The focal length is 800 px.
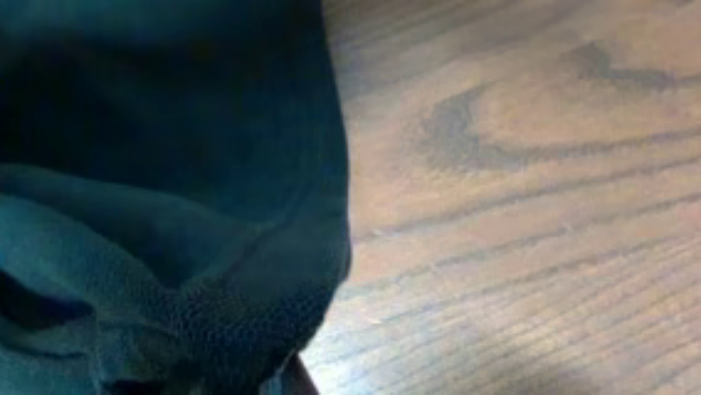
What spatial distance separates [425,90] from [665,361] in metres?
0.159

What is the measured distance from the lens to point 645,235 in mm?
383

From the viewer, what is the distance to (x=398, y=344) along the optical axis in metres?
0.383

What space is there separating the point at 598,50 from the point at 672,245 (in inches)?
3.71

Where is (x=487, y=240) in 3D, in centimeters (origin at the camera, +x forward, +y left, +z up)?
(38.6, -6.1, -1.9)

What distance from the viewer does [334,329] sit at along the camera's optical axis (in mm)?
384

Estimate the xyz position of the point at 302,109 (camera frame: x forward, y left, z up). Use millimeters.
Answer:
(386, 24, 43)

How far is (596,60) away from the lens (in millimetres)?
392

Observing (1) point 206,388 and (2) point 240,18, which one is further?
(2) point 240,18

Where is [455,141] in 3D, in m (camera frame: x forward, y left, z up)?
(0.390, -0.048, 0.027)

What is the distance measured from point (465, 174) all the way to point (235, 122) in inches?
4.38

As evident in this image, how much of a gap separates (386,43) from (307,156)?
0.070 meters

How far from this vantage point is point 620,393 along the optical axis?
0.378 meters

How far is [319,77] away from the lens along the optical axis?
38.9 cm

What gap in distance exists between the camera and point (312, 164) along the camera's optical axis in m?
0.382

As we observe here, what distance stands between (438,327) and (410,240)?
0.041 m

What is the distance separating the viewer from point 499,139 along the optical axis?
0.390 metres

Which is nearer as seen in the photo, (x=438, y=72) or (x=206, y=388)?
(x=206, y=388)

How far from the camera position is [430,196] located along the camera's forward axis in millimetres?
388

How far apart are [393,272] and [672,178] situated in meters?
0.132

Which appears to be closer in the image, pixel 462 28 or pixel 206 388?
pixel 206 388
